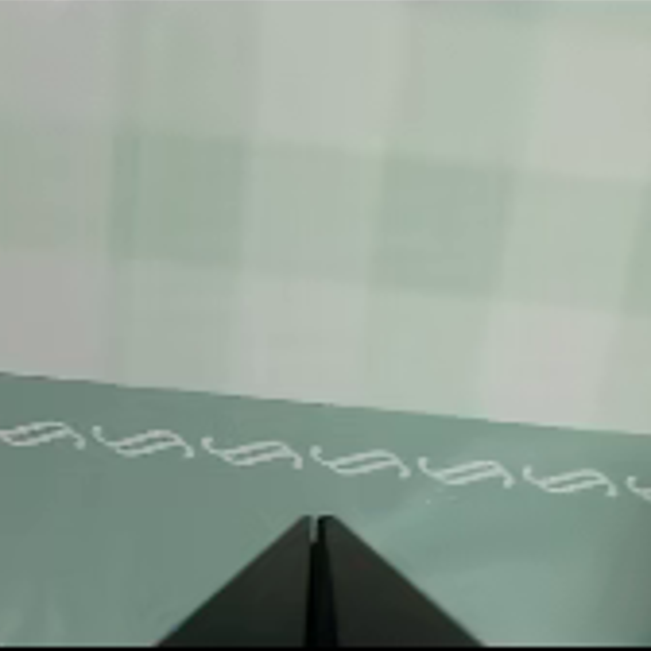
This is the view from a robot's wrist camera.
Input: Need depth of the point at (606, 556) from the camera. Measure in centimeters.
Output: 31.3 cm
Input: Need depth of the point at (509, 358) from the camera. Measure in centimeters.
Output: 29.0 cm
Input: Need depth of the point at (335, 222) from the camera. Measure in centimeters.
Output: 27.5 cm
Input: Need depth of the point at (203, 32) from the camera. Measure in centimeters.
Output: 25.9 cm
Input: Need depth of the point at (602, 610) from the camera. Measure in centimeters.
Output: 31.9 cm
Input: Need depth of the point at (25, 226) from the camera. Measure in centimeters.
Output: 27.1 cm
